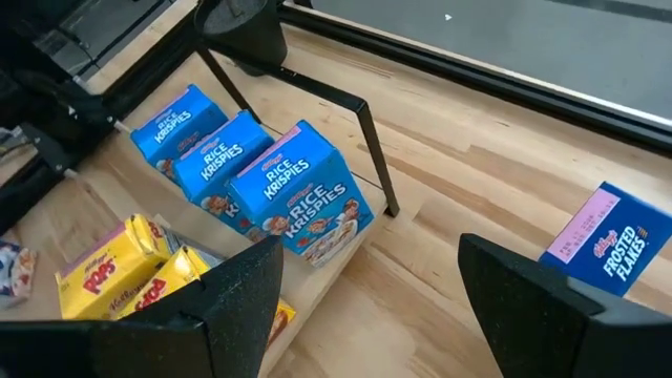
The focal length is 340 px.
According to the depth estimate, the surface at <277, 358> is 11.9 inches from the camera.
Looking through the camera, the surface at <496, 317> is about 3.3 inches away.
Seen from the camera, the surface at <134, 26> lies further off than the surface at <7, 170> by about 81.2 inches.
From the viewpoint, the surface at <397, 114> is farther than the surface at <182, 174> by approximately 7.5 inches.
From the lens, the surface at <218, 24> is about 19.4 inches away.
